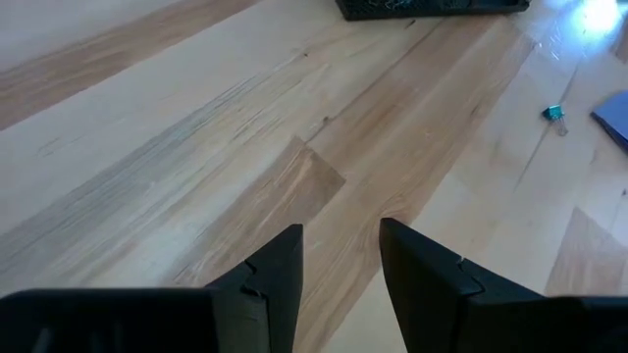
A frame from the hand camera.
Input: Say how far the point at <161, 176> is from the tiny teal clip @ <554, 112>.
[1] 29.4 cm
[2] 18.0 cm
Output: 1
Input: Looking at this photo, what's the depth of the tiny teal clip @ <554, 112>?
[1] 13.3 cm
[2] 25.7 cm
Output: 2
Input: Give me the direct distance from the point at <452, 91> to the point at <392, 193>.
[1] 22.1 cm
[2] 10.8 cm
[3] 15.5 cm
Output: 2
Input: What's the 3D distance the point at <346, 327> to the point at <585, 177>?
[1] 22.4 cm
[2] 8.9 cm
[3] 35.6 cm
[4] 14.1 cm
Output: 1
Input: Compared to the point at <392, 193>, how much farther from the lens is the point at <452, 91>?
[1] 2.6 cm
[2] 5.2 cm
[3] 1.3 cm
Output: 2
Input: Would you say the point at <530, 271> lies more than 10 cm from where the camera is?
[1] No
[2] Yes
Output: 2
Input: How far is the point at <397, 254> from me, looking through this camera?
[1] 8.8 cm
[2] 37.3 cm
[3] 18.1 cm
[4] 4.3 cm
Output: 1
